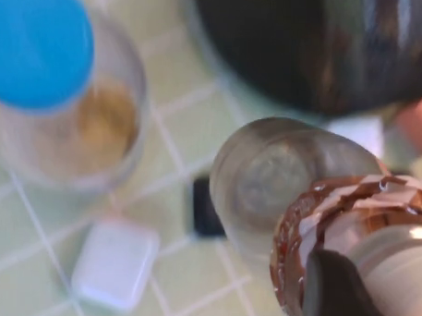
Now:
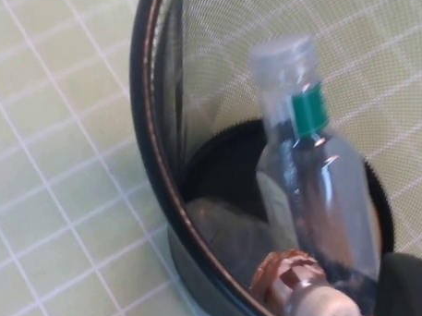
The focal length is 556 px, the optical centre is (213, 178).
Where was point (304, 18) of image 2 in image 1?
out of view
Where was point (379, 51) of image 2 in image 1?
out of view
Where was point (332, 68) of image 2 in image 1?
out of view
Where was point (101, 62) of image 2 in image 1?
out of view
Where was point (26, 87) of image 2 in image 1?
out of view
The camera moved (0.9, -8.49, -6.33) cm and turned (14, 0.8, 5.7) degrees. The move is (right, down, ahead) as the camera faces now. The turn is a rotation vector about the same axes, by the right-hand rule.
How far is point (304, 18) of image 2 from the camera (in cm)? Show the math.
Match in image 1: out of view, so can't triangulate
Depth ≈ 52.4 cm
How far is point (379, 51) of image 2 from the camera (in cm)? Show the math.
Match in image 1: out of view, so can't triangulate
Depth ≈ 52.2 cm
